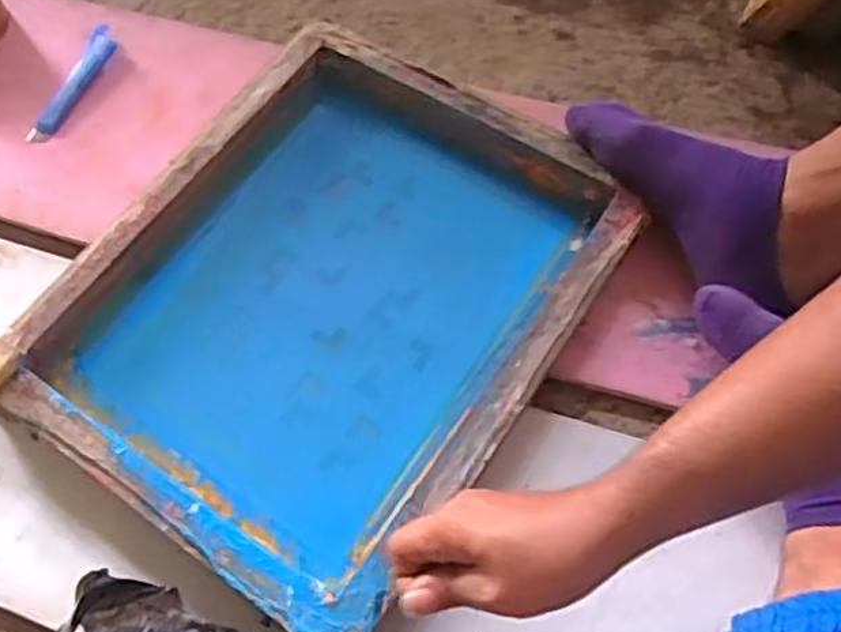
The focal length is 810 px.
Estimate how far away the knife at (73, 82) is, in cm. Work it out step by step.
Edge pixels: (109, 27), (36, 143)
True size across the view: about 13.4 cm
Size in the image = sqrt((109 - 36)^2 + (143 - 27)^2) = 137 px
Depth = focal length * true size / size in the image = 810 * 13.4 / 137 = 79.2 cm
